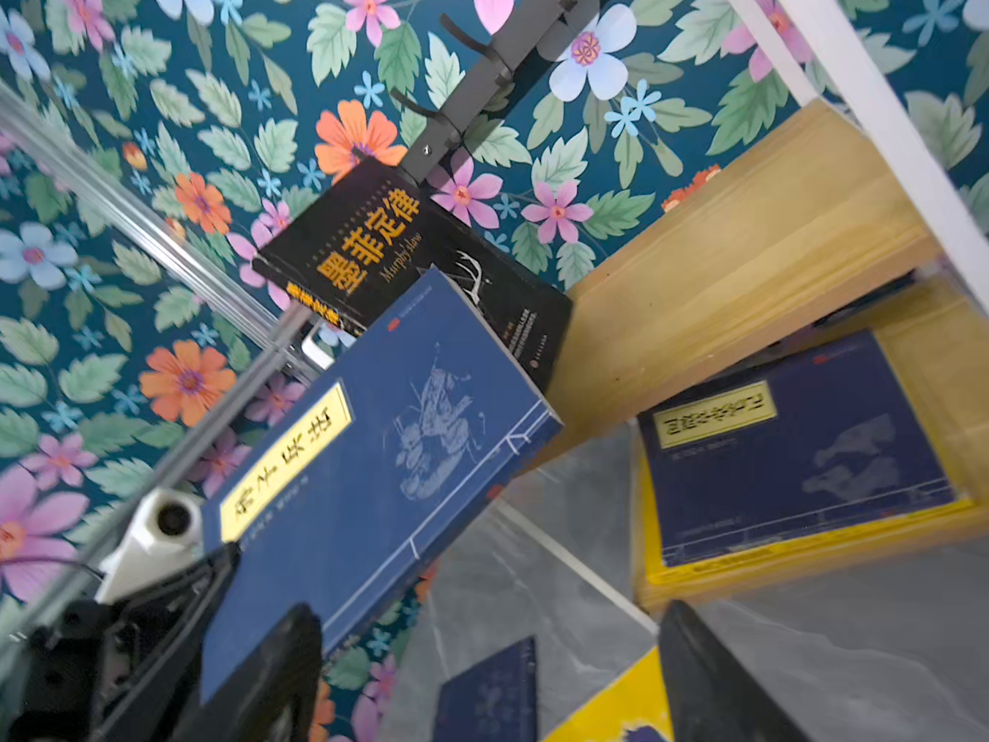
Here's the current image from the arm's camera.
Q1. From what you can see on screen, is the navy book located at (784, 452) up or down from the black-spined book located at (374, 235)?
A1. Down.

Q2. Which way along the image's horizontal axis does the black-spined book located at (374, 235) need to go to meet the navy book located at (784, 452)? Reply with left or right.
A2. Right.

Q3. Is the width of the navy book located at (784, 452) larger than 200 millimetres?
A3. No.

